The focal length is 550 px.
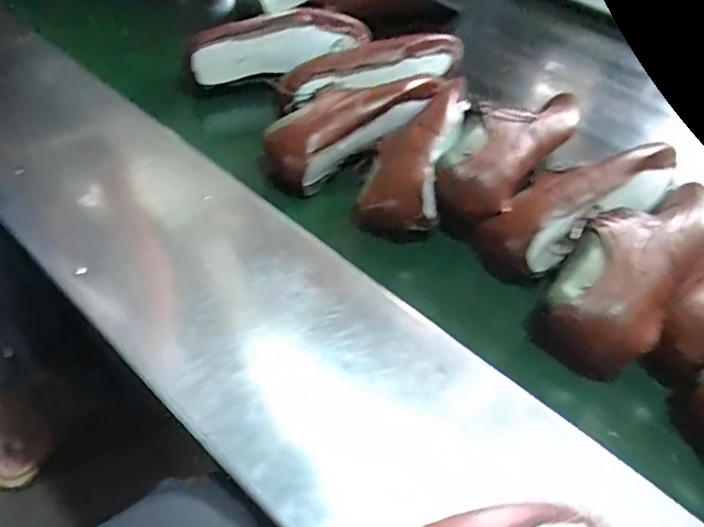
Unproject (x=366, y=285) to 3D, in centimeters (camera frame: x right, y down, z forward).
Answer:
(1.4, 2.3, 56.5)

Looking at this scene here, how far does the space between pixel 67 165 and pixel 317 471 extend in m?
0.72

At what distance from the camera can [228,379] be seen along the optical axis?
1.583ft

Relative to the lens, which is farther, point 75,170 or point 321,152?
point 75,170

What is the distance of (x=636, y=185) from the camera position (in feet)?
1.98

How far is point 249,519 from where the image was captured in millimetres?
437

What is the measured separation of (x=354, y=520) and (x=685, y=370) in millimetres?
323

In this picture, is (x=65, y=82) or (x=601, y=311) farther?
(x=65, y=82)

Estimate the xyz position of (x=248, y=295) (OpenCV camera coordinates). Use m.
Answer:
(-0.102, 0.032, 0.545)

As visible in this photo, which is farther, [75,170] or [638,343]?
[75,170]

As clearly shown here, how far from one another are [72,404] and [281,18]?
65.7 centimetres

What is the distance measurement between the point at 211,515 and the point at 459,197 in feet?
1.30

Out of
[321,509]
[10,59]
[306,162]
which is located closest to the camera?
[321,509]

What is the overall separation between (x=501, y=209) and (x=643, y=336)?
19.0 centimetres

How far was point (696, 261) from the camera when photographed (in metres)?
0.54

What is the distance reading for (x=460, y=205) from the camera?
0.61 meters

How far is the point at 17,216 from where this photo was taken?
2.132ft

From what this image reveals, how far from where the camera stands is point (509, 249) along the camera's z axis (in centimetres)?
59.0

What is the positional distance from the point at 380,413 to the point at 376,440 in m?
0.02

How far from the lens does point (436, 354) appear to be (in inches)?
20.01

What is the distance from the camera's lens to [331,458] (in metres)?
0.45

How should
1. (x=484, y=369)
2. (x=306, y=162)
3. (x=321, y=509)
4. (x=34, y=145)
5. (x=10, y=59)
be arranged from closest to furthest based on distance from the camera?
(x=321, y=509) < (x=484, y=369) < (x=306, y=162) < (x=10, y=59) < (x=34, y=145)

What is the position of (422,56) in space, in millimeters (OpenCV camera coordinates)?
(100, -295, 784)
